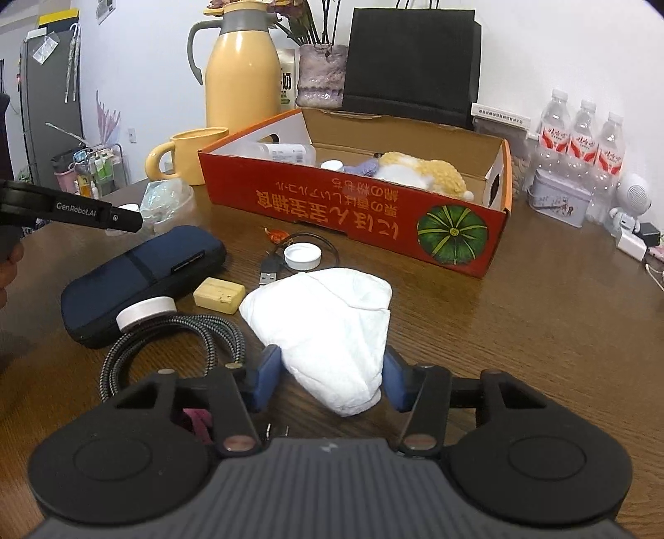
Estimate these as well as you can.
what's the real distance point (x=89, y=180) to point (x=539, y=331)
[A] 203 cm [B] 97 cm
A

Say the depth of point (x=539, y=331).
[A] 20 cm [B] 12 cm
A

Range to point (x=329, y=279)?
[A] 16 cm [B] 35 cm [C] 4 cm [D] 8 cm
A

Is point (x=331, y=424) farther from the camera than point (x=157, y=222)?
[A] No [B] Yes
A

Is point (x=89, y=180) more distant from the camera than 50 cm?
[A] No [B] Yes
B

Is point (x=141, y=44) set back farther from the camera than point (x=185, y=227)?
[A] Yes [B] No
A

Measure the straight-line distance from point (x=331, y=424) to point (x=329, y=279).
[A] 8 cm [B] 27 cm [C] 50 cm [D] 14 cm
A

